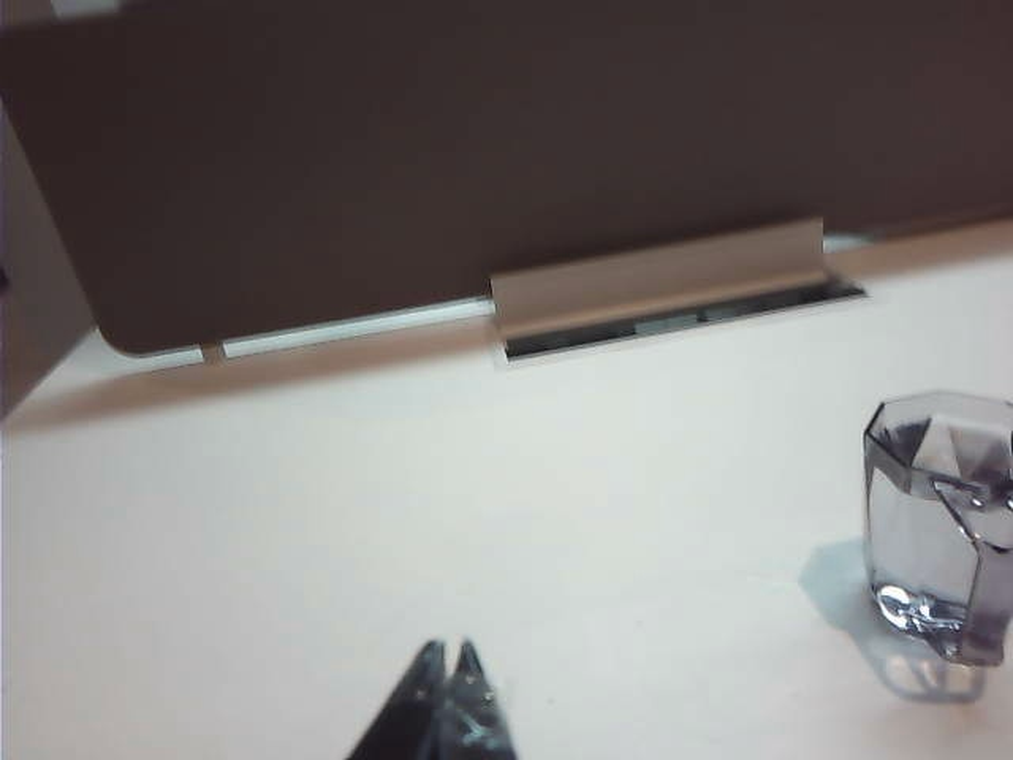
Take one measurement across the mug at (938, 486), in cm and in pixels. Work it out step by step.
True size ≈ 12.1 cm
Edges: (938, 393), (938, 651)
Size in pixels = 651 − 393 = 258 px
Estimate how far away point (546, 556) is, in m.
0.44
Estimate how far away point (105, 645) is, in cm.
42.1
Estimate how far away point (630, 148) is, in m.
0.73
